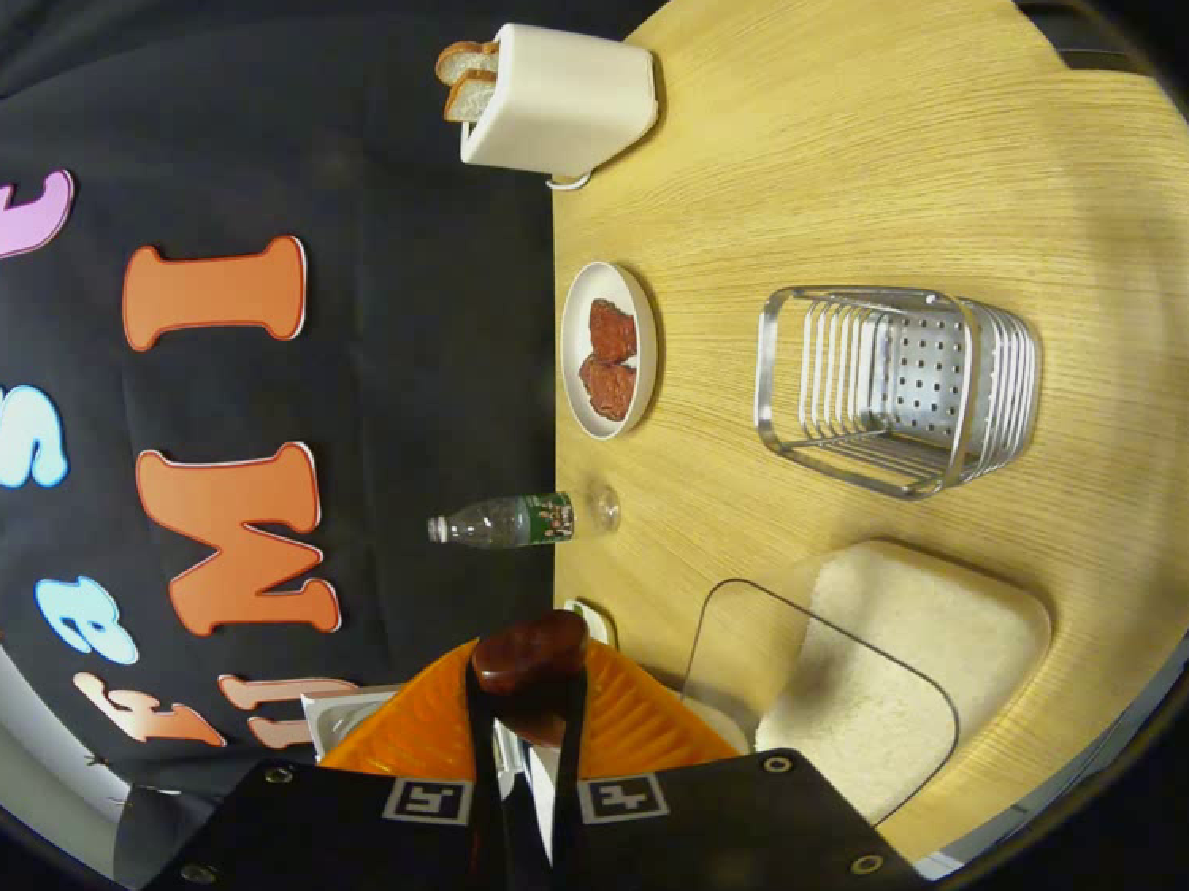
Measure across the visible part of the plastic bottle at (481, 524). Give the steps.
Physical span ≈ 16.4 cm
Opposite edges: (427, 527), (574, 519)
Apparent span = √((574 − 427)² + (527 − 519)²) = 147 px
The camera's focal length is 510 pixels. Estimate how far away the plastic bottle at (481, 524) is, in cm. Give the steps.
Distance from the camera = focal length × physical span / apparent span = 510 × 16.4 / 147 = 56.9 cm
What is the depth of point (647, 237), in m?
0.461
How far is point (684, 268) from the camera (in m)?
0.414
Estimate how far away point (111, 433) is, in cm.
59.7
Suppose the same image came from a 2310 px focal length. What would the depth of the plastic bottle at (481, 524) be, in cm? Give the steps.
Distance from the camera = focal length × physical span / apparent span = 2310 × 16.4 / 147 = 257.7 cm
